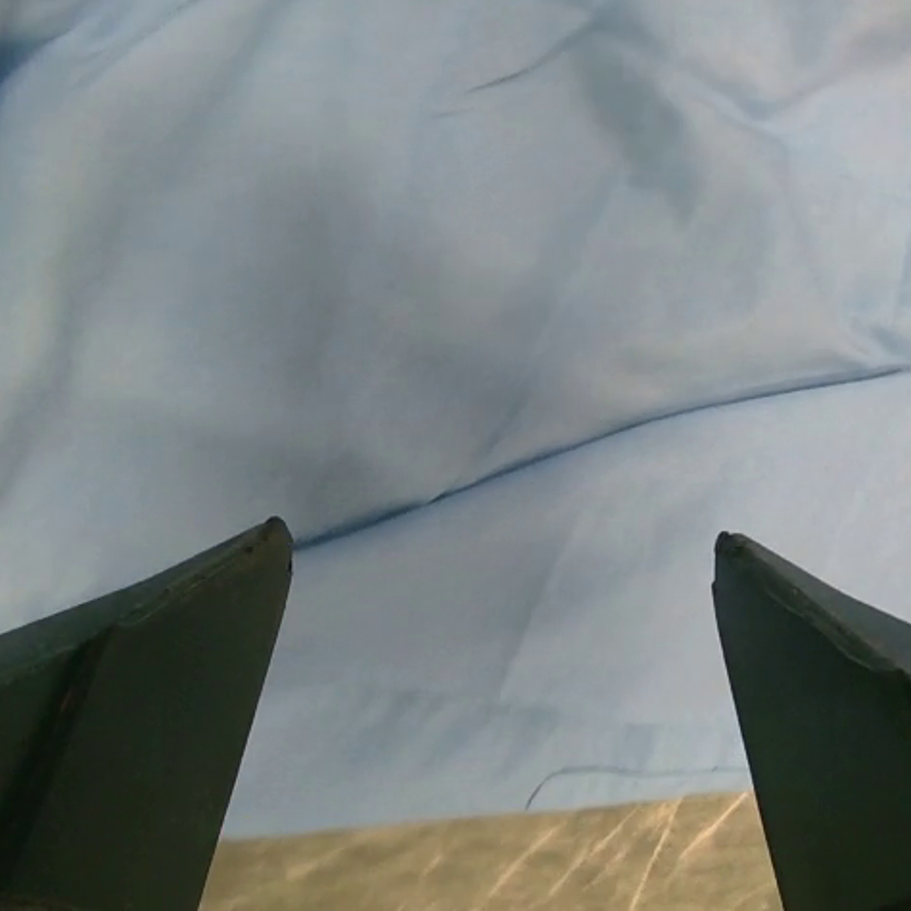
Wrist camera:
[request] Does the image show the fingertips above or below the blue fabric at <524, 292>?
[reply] below
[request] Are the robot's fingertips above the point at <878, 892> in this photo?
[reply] yes
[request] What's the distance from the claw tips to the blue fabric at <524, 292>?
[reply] 0.103 meters
